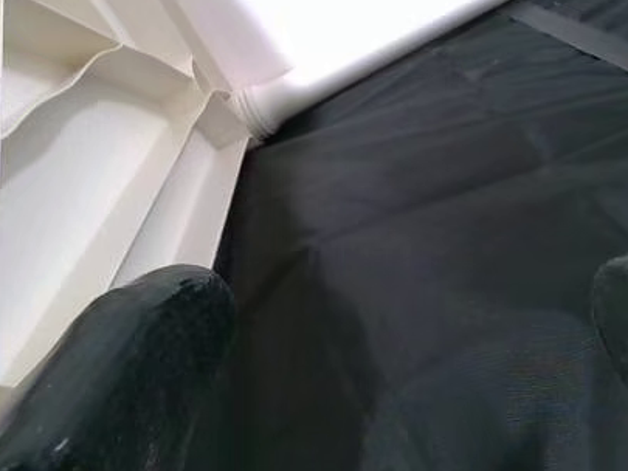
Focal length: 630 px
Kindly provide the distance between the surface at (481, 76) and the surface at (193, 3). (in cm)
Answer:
About 27.4cm.
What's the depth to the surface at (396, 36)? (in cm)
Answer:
About 50.5cm.
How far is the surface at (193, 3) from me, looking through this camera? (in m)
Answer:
About 0.538m.
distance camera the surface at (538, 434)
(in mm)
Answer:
About 155mm.
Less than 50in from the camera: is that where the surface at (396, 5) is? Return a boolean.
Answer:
True
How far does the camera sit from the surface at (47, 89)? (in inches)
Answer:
About 12.7in.
